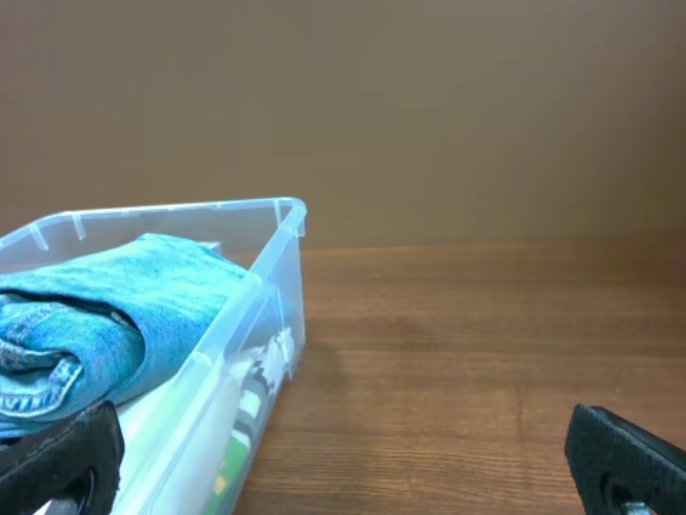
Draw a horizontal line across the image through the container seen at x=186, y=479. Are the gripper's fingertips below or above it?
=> In the image, the gripper's fingertips are above the container seen at x=186, y=479.
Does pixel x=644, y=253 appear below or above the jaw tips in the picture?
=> Pixel x=644, y=253 appears above the jaw tips in the picture.
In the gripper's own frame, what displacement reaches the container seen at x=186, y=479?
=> Shift 7.9 centimetres left, 11.2 centimetres down and 7.9 centimetres forward.
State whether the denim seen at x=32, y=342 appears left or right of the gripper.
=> The denim seen at x=32, y=342? left.
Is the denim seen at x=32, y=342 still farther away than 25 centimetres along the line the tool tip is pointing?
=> No.
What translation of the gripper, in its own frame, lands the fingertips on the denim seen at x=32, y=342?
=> In the end effector's own frame, reaching the denim seen at x=32, y=342 takes a move of 15.3 centimetres left, 5.6 centimetres down and 10.7 centimetres forward.
